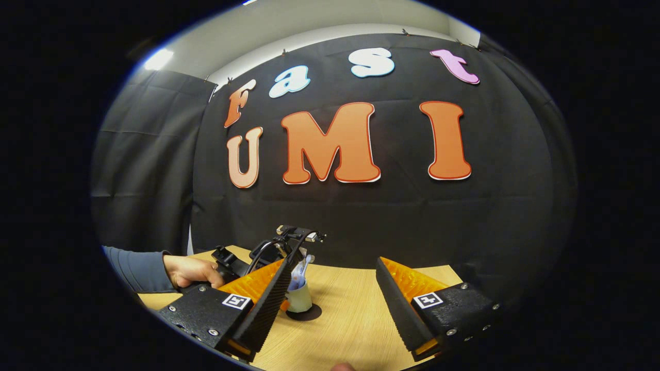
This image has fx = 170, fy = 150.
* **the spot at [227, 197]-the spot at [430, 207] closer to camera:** the spot at [430, 207]
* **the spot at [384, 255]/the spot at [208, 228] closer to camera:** the spot at [384, 255]
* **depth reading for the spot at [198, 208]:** 80 cm
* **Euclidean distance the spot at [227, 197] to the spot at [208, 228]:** 30 cm
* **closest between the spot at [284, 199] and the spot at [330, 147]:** the spot at [330, 147]
